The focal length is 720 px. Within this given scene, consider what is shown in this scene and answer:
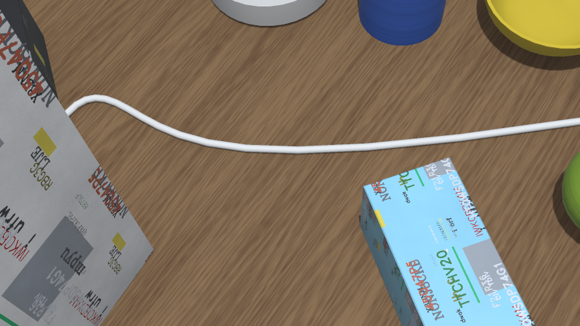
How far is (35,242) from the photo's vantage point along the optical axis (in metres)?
0.41

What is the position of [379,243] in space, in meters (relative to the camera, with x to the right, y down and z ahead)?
(0.062, 0.057, 0.508)

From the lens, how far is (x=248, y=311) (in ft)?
1.76

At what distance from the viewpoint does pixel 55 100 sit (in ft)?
1.20

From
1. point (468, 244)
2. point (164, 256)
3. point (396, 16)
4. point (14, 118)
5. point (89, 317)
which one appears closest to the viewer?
point (14, 118)

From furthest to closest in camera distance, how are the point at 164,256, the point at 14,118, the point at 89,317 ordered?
the point at 164,256 → the point at 89,317 → the point at 14,118

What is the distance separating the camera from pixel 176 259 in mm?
557

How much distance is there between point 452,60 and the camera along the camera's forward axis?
0.63 m

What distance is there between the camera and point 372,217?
500mm

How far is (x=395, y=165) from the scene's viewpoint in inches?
22.95

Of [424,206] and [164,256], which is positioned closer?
[424,206]

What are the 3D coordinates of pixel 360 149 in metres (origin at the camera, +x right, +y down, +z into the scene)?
(0.057, -0.011, 0.586)

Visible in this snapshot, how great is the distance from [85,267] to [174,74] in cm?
22.1

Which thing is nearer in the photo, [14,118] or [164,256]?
[14,118]

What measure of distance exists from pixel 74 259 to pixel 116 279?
0.236ft

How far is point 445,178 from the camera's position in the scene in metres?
0.49

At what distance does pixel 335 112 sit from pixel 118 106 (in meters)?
0.19

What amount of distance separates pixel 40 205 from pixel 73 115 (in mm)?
241

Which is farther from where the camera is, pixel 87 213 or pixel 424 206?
pixel 424 206

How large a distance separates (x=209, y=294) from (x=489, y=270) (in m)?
0.21

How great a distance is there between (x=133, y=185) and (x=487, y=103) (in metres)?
0.30

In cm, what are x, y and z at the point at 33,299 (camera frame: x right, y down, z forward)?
(-15.4, 8.2, 43.6)

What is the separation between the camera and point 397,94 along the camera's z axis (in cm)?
61.3
